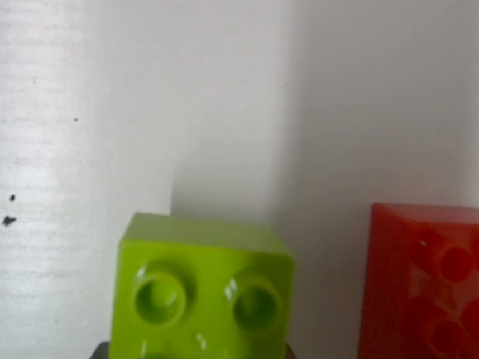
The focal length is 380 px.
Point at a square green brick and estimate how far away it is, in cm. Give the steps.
Location: (206, 274)
Edges: (113, 317), (285, 334)
Span in the image = √((285 - 113)² + (334 - 317)²) = 173 px
True span ≈ 3.1 cm
Distance from the camera = focal length · true span / span in the image = 380 · 3.1 / 173 = 6.8 cm
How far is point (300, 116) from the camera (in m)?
0.101
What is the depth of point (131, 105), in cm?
9.8
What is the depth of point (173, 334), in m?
0.066
